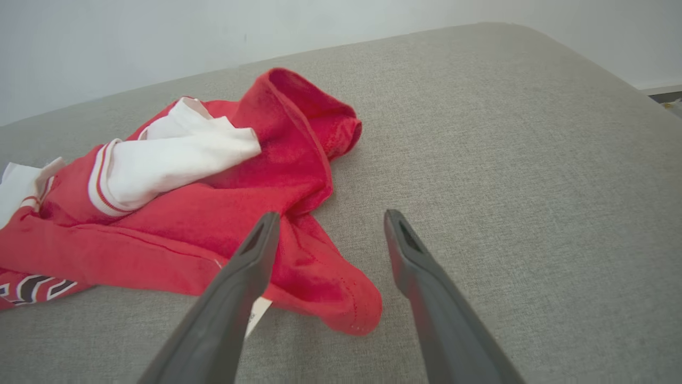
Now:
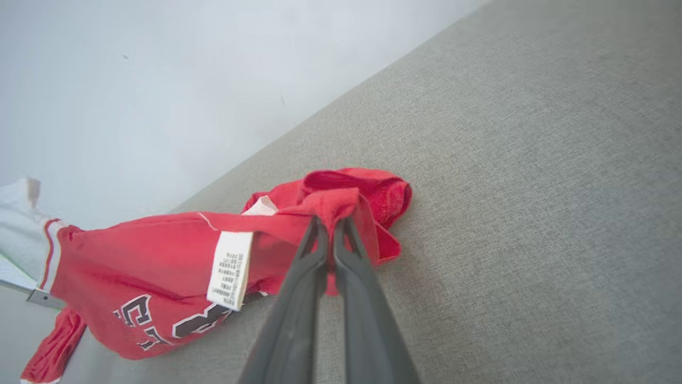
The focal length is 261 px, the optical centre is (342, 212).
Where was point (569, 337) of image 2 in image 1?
[457, 278]
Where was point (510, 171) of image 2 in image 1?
[444, 146]
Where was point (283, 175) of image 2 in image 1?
[227, 96]
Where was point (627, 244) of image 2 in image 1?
[516, 218]
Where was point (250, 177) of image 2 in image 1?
[186, 91]
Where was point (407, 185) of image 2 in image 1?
[359, 124]
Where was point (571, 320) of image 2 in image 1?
[461, 266]
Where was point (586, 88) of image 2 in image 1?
[517, 104]
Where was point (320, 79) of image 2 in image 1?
[293, 31]
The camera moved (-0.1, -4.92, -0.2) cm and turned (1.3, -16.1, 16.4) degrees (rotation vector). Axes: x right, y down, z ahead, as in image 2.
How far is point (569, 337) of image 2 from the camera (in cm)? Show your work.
Same point in image 1: (457, 278)
Lens distortion: too large to triangulate
Depth ≈ 13.1 cm
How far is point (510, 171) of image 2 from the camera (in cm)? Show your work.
Same point in image 1: (444, 146)
Lens distortion: small
Corrected for the turn = (444, 146) rotated by (-1.3, 16.1, -16.4) degrees = (512, 101)
Disparity in y = 101 - 171 = -70 px
Pixels from centre = 101 - 212 = -111 px
Depth = (focal length · move down - pixels from centre · move ahead) / disparity = (261 · (-4.92) - (-111) · (-0.2)) / (-70) = (-1284.12 - 22.2) / (-70) = -1306.32 / (-70) = 18.7 cm
